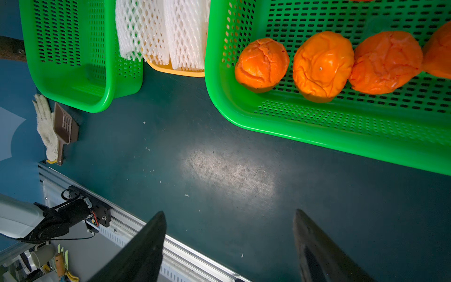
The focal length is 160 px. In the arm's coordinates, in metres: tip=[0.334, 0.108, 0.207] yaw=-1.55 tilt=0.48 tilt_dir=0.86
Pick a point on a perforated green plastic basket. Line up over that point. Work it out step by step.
Perforated green plastic basket: pixel (395, 127)
Where the gripper would land: (267, 147)
Gap right in the picture ≈ 0.147 m
Gap up in the picture ≈ 0.044 m
Picture right, in the arm's axes = (cos(yaw), sin(yaw)) = (cos(-1.55), sin(-1.55)) = (0.021, -1.000)
Picture up, in the arm's axes = (-sin(yaw), cos(yaw)) = (1.000, 0.021)
Move = gap right × picture right + gap up × picture up = 0.147 × (0.021, -1.000) + 0.044 × (1.000, 0.021) = (0.047, -0.146) m
Target = tip + move = (0.334, 0.108) + (0.047, -0.146) = (0.381, -0.038) m
Length of the move = √(0.047² + (-0.146)²) = 0.153 m
Lined up before the move (within 0.02 m)? 0.153 ≥ 0.02, so no
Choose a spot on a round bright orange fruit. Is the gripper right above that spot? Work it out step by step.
Round bright orange fruit: pixel (389, 54)
Where the gripper would land: (267, 147)
Gap right in the picture ≈ 0.122 m
Gap up in the picture ≈ 0.115 m
Picture right, in the arm's axes = (cos(yaw), sin(yaw)) = (cos(-1.55), sin(-1.55)) = (0.021, -1.000)
Picture up, in the arm's axes = (-sin(yaw), cos(yaw)) = (1.000, 0.021)
Move = gap right × picture right + gap up × picture up = 0.122 × (0.021, -1.000) + 0.115 × (1.000, 0.021) = (0.118, -0.120) m
Target = tip + move = (0.334, 0.108) + (0.118, -0.120) = (0.452, -0.012) m
Length of the move = √(0.118² + (-0.120)²) = 0.168 m
Lined up (within 0.02 m)? 0.168 ≥ 0.02, so no
